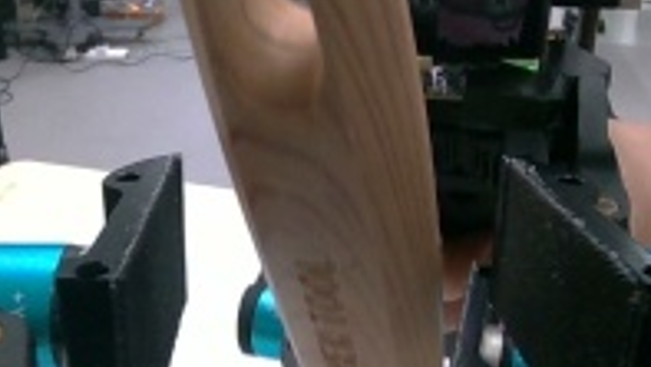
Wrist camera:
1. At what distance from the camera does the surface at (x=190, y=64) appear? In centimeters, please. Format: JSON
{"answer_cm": 327.6}
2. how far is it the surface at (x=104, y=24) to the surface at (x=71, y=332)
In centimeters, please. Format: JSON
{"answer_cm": 390.8}
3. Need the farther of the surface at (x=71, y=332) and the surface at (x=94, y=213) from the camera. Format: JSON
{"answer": "surface at (x=94, y=213)"}
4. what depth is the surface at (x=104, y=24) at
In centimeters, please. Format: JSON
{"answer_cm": 371.1}
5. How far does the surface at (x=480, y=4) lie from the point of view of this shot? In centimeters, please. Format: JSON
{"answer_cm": 17.8}
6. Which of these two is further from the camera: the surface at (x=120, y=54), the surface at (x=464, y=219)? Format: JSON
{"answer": "surface at (x=120, y=54)"}
